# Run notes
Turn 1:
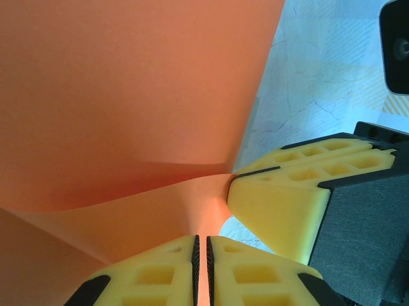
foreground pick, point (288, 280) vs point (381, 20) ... Point (288, 280).
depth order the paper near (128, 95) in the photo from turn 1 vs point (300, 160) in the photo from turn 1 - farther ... Point (300, 160) in the photo from turn 1.
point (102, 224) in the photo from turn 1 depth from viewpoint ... 0.074 m.
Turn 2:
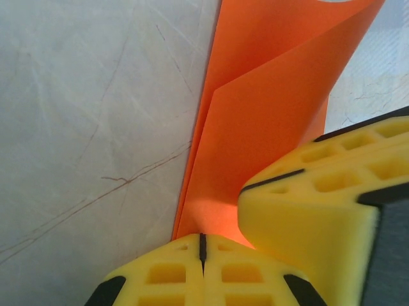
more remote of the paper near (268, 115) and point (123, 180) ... The paper near (268, 115).
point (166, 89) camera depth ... 0.075 m.
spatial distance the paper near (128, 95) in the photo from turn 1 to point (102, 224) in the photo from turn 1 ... 0.038 m.
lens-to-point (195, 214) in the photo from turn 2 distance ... 0.090 m.
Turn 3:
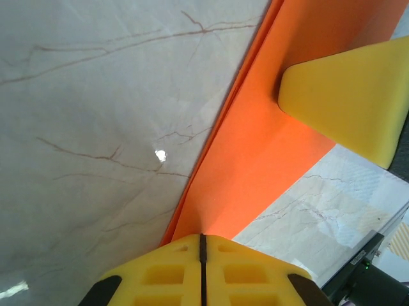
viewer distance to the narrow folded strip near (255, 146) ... 0.097 m.
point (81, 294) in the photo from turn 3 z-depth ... 0.073 m.
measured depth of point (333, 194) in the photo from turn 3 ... 0.184 m.
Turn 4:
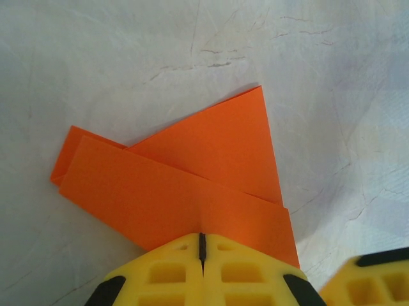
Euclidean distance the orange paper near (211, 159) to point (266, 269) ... 0.040 m.
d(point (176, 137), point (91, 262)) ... 0.045 m.
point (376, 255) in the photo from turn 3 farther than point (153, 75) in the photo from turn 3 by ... 0.373 m.
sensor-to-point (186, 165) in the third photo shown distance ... 0.079 m.
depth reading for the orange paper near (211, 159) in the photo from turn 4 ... 0.091 m.
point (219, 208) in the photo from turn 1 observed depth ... 0.119 m.
